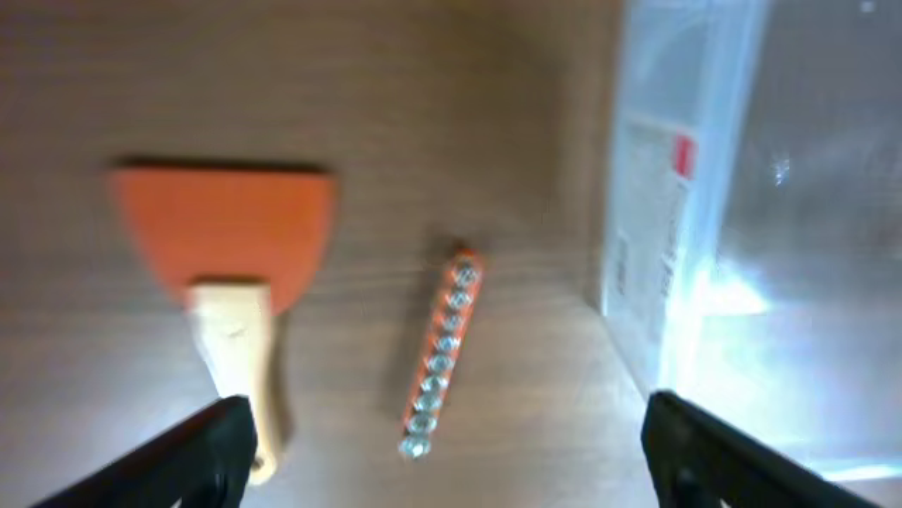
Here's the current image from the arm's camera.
How much left-right adjustment before the fingers are lined up with the orange scraper @ (230,226)? Spell it out.
Answer: left: eleven centimetres
tcp to the orange scraper @ (230,226) along the approach axis, how far
Spell it out.
Answer: thirteen centimetres
